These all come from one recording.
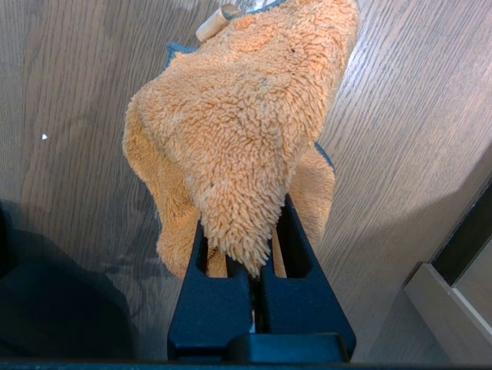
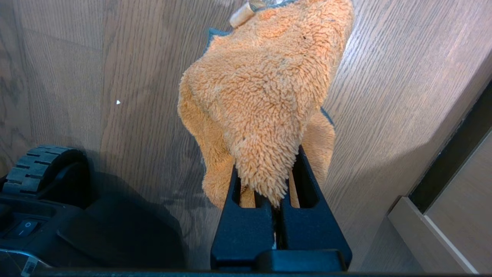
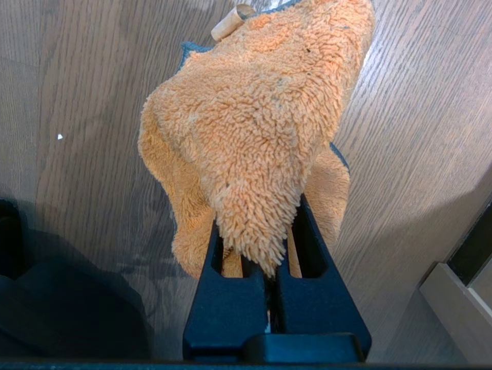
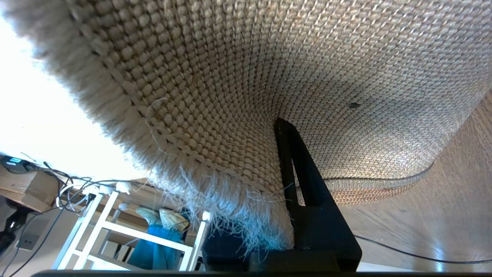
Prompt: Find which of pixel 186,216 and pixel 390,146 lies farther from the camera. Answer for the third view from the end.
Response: Pixel 186,216 is the farther one.

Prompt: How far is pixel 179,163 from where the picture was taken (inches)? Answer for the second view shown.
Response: Maybe 19 in.

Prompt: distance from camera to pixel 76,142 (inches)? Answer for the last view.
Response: Maybe 24 in.

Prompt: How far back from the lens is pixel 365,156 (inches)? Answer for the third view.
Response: It's roughly 17 in from the lens.

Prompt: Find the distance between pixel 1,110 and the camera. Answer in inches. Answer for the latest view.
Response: It's about 19 in away.

